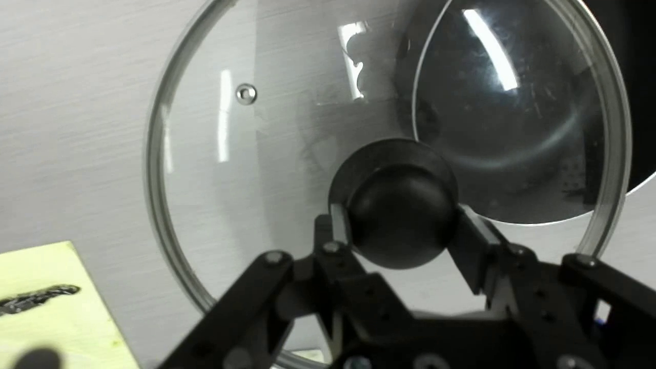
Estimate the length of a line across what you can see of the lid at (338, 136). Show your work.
Physical span: about 24.8 cm
Edges: (146, 165), (625, 95)
Span in the image = sqrt((625 - 146)^2 + (165 - 95)^2) = 484 px
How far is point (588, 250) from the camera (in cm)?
21.1
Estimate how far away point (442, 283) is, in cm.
49.7
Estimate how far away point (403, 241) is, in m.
0.157
